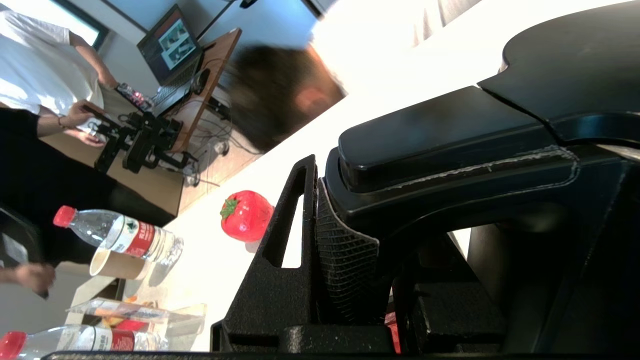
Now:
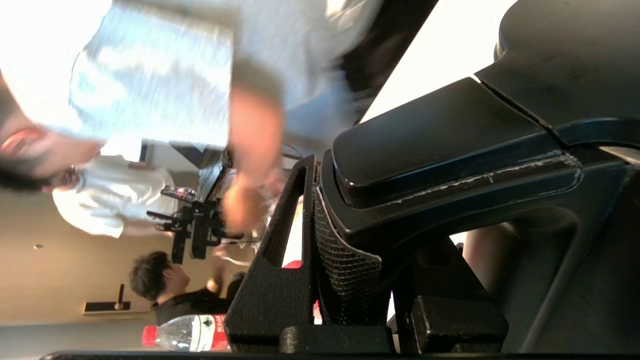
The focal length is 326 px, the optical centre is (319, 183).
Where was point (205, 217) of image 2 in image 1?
[153, 132]
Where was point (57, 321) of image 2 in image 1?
out of view
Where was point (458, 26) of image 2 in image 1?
[479, 36]
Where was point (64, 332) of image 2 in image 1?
out of view
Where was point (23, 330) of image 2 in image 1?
out of view
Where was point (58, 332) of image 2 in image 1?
out of view
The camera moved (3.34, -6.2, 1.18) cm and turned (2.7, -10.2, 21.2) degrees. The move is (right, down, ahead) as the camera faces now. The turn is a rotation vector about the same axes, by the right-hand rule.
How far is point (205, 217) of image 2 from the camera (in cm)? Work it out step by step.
Same point in image 1: (153, 132)
Lens distortion: small
With the camera's turn undone = (153, 132) rotated by (-2.7, 10.2, -21.2) degrees = (216, 199)
Shift in y = 199 − 217 = -18 px
Pixels from centre = 199 − 183 = 16 px
Depth = (focal length × move down − pixels from centre × move ahead) / shift = (326 × (-6.2) − 16 × 1.18) / (-18) = (-2021.2 − 18.88) / (-18) = -2040.08 / (-18) = 113.3 cm
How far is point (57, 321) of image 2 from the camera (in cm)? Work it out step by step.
Same point in image 1: out of view, so can't triangulate
Estimated depth ≈ 184.3 cm
